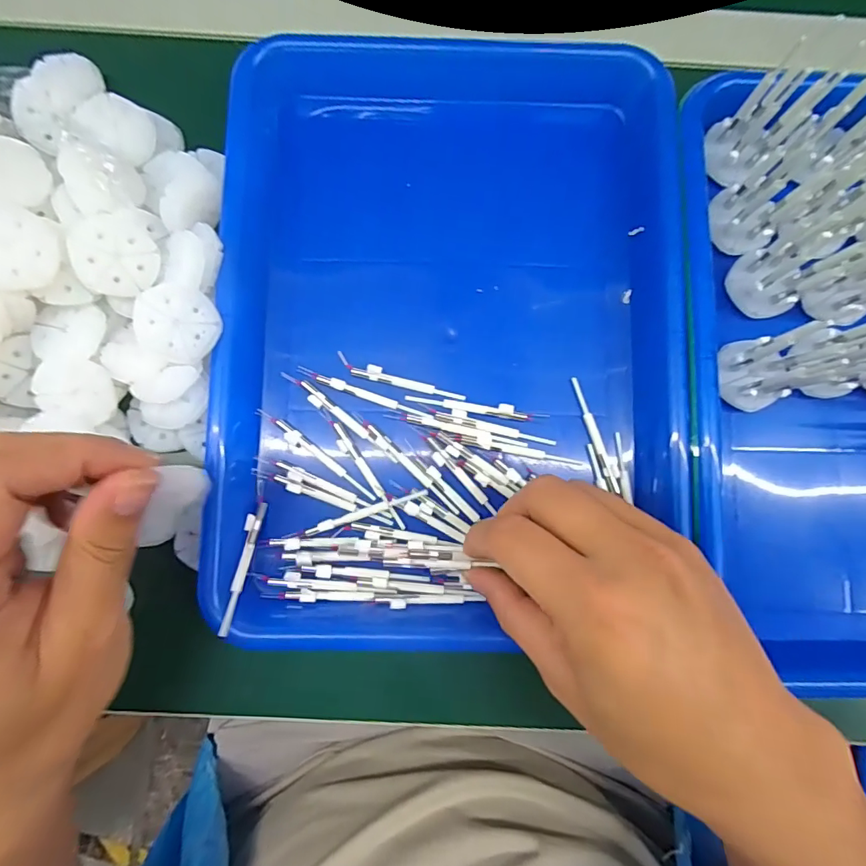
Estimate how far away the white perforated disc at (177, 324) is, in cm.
23.7
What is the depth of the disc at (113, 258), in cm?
24.5
